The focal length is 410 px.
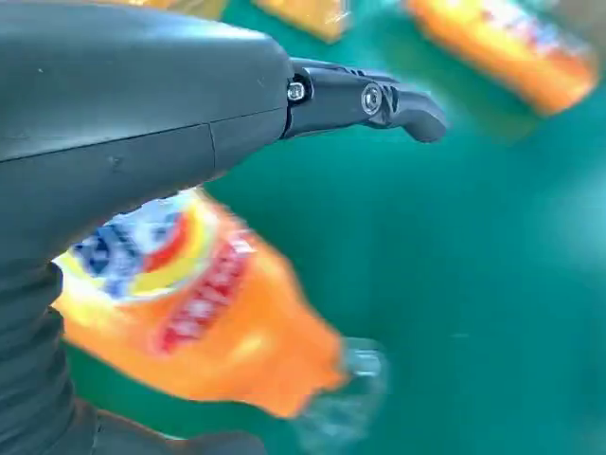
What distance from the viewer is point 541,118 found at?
507mm

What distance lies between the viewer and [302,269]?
0.262m

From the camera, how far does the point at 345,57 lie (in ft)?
1.264

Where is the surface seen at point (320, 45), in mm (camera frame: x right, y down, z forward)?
(17, -169, 378)

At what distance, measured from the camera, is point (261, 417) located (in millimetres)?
212

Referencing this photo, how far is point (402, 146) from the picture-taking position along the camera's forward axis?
36.2 centimetres

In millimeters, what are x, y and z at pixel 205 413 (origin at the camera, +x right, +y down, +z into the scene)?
(-47, 92, 203)

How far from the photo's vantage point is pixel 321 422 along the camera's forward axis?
22.3 cm

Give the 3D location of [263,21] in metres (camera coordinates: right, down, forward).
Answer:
(-0.034, -0.181, 0.361)

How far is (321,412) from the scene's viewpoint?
0.225 metres

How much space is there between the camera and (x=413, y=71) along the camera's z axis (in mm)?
424

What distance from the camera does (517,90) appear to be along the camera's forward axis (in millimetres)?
495
